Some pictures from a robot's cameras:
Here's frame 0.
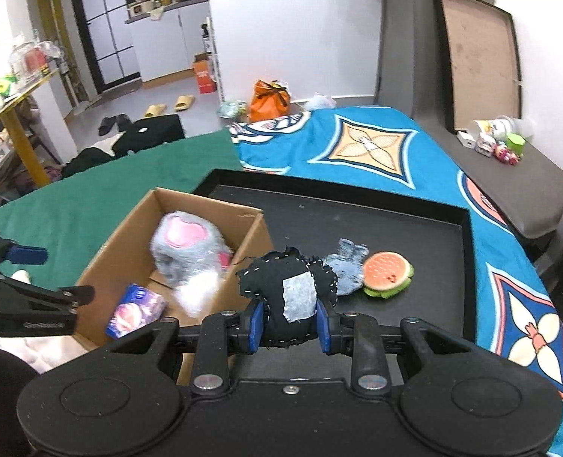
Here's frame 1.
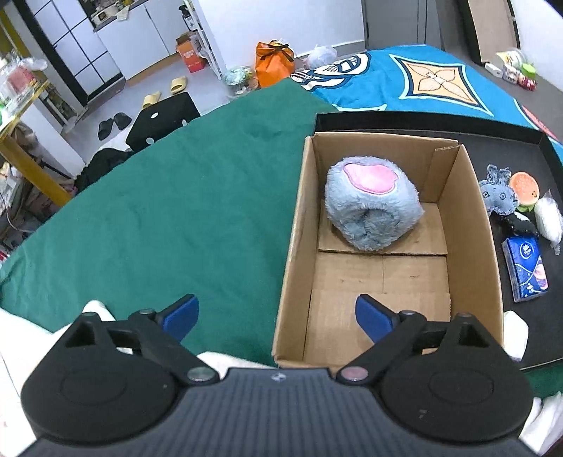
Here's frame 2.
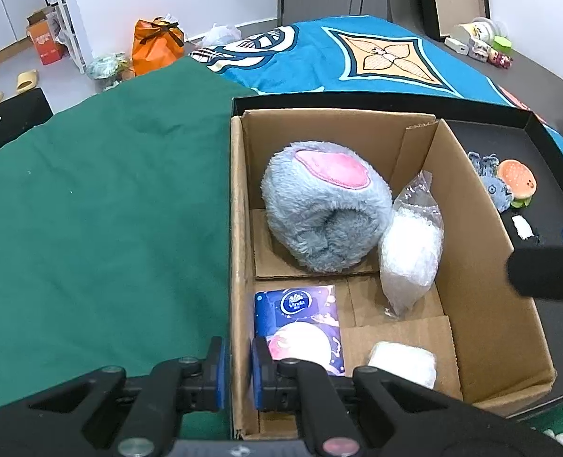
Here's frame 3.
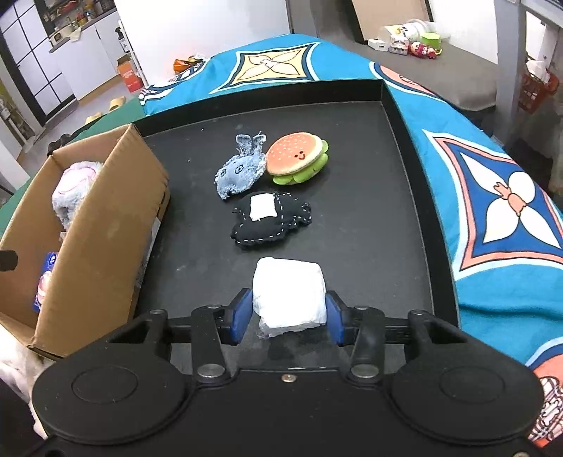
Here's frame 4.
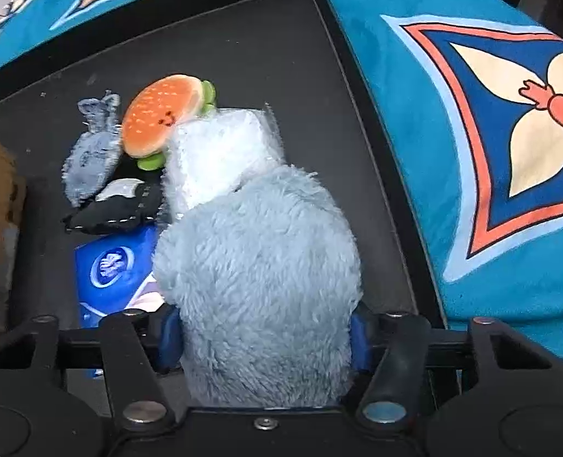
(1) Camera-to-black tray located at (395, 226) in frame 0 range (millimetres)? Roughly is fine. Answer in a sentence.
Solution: The black tray located at (395, 226) in frame 0 has a depth from the camera of 365 millimetres.
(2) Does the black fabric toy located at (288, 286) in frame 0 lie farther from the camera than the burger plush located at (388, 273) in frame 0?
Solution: no
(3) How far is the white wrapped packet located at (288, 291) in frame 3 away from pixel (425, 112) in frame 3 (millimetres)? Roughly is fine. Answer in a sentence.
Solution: Going straight from the white wrapped packet located at (288, 291) in frame 3 to pixel (425, 112) in frame 3 covers 291 millimetres.
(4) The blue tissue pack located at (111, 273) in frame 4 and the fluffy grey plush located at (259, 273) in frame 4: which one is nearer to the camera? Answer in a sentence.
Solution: Between the blue tissue pack located at (111, 273) in frame 4 and the fluffy grey plush located at (259, 273) in frame 4, the lens is nearest to the fluffy grey plush.
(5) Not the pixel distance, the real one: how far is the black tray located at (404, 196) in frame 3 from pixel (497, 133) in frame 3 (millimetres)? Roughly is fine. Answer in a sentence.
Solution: A string stretched from the black tray located at (404, 196) in frame 3 to pixel (497, 133) in frame 3 would measure 480 millimetres.
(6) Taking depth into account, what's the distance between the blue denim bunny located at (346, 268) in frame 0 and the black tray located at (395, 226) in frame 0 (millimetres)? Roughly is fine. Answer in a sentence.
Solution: The distance of the blue denim bunny located at (346, 268) in frame 0 from the black tray located at (395, 226) in frame 0 is about 117 millimetres.
